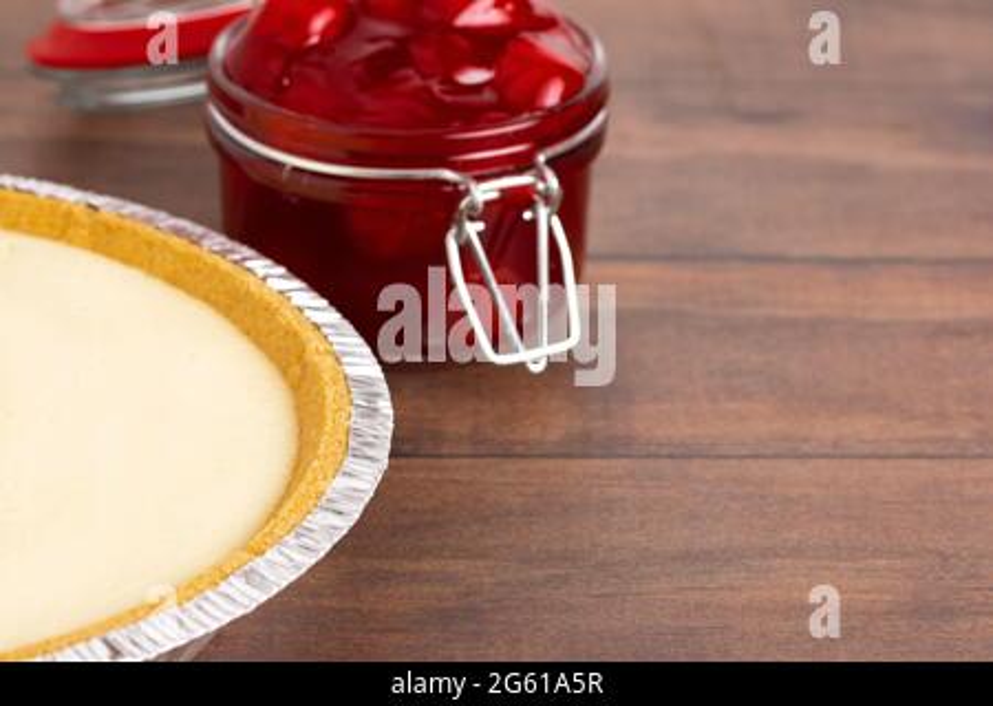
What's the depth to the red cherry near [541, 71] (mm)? 760 mm
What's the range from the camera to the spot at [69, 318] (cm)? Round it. 73 cm
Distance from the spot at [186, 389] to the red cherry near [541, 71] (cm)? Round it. 12 cm
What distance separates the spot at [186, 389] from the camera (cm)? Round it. 70 cm
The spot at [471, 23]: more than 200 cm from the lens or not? no
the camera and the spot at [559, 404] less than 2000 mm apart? yes
